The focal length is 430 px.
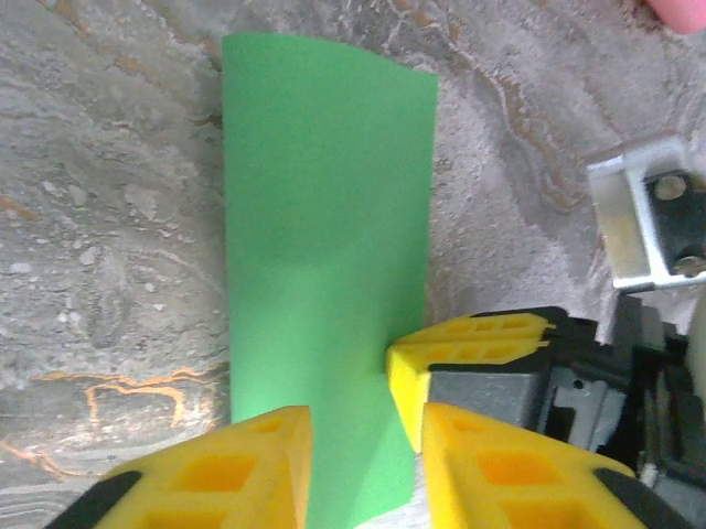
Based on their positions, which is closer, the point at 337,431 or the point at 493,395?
the point at 493,395

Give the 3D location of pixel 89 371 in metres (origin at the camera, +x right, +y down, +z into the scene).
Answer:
(-0.080, 0.032, 0.127)

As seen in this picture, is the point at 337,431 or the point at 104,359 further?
the point at 337,431

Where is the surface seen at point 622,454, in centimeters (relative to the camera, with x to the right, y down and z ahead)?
(7.5, 5.4, 12.1)

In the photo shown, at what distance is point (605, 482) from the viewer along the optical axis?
0.059 meters

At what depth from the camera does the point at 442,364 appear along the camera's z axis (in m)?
0.147

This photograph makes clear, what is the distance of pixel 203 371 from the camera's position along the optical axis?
0.145m

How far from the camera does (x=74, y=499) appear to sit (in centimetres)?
13.4

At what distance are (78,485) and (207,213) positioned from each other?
9.4 cm

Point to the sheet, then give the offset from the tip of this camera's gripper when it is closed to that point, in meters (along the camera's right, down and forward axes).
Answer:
(325,220), offset (-0.012, -0.050, 0.052)

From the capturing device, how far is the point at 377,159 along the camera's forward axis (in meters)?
0.152

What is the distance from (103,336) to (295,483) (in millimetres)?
84

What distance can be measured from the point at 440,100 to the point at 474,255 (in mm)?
68

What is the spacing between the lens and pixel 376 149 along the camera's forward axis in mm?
150

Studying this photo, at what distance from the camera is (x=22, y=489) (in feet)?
0.414

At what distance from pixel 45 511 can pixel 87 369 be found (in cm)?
4.7

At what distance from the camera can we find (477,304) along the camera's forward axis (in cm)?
20.3

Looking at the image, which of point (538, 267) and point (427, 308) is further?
point (538, 267)
